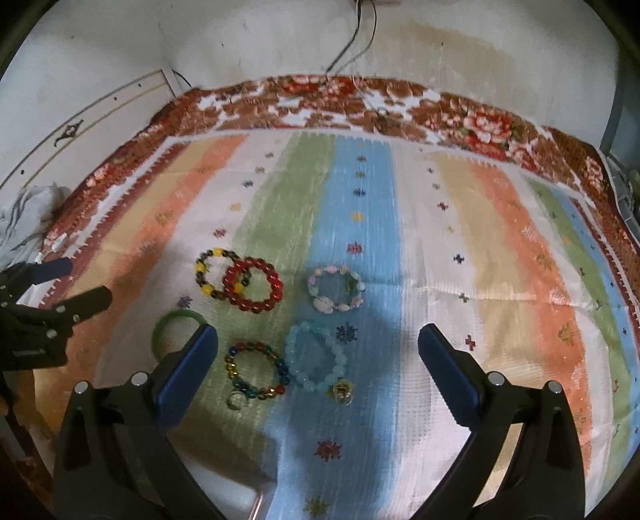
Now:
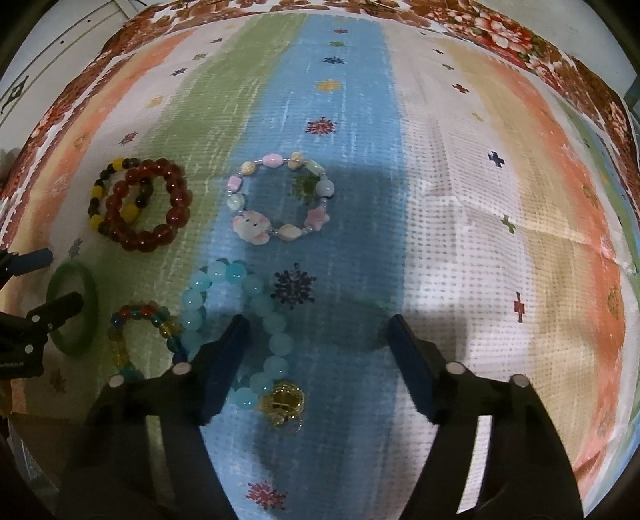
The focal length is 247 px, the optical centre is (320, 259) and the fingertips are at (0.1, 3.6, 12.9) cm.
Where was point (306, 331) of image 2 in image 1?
[353, 354]
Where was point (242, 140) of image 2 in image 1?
[310, 253]
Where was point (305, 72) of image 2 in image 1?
[342, 203]
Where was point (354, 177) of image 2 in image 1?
[374, 279]
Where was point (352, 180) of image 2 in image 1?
[374, 281]
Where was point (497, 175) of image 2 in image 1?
[458, 269]
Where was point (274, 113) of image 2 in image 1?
[326, 235]
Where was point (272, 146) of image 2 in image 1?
[328, 259]
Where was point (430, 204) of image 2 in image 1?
[414, 292]
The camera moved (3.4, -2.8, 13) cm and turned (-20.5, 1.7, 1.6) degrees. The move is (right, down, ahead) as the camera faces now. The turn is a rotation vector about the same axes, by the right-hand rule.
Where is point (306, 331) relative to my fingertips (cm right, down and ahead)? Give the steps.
Same point in image 1: (353, 354)
Lens distortion: too large to triangulate
Depth by eye ≈ 11.4 cm
Right of the camera ≈ -0.7 cm
Down from the camera ≈ 3.5 cm
Offset = (right, down, depth) - fingertips = (-0.7, 3.5, 11.4) - (0.1, 3.6, 12.9) = (-0.8, -0.1, -1.5) cm
Would the fingertips close on that exact spot? yes
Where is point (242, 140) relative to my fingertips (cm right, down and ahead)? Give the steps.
Same point in image 1: (310, 253)
Lens distortion: too large to triangulate
Depth by eye ≈ 15.7 cm
Right of the camera ≈ -5.6 cm
Down from the camera ≈ -8.6 cm
Offset = (right, down, depth) - fingertips = (-5.6, -8.6, 15.7) - (0.1, 3.6, 12.9) = (-5.7, -12.2, 2.8) cm
Would the fingertips close on that exact spot? no
